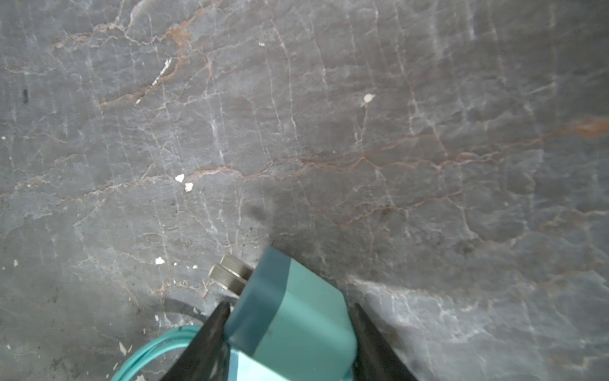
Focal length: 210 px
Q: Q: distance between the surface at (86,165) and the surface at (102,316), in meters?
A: Around 0.102 m.
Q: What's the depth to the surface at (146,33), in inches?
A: Around 4.8 in.
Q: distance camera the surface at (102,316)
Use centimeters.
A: Around 15.5 cm.
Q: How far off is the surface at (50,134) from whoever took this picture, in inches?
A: Around 5.7 in.
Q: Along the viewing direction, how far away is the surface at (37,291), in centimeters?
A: Around 16.8 cm.
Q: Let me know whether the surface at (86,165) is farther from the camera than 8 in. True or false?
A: False.
